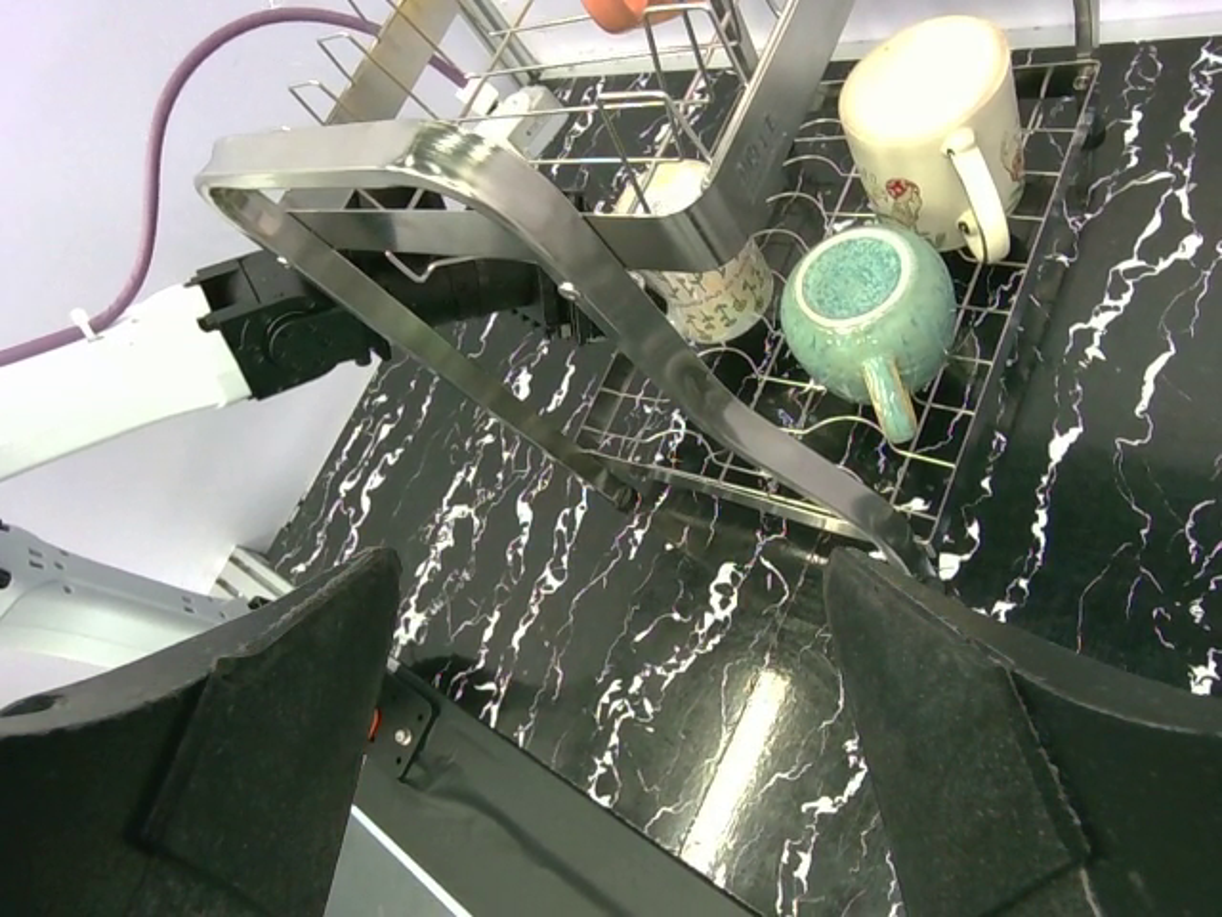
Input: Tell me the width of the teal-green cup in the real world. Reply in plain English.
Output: From the image, the width of the teal-green cup is estimated at 112 mm.
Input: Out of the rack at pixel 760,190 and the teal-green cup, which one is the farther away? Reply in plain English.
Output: Checking the rack at pixel 760,190 against the teal-green cup, the farther from the camera turns out to be the teal-green cup.
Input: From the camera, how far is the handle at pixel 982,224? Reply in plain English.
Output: The range from the camera to the handle at pixel 982,224 is 454 mm.
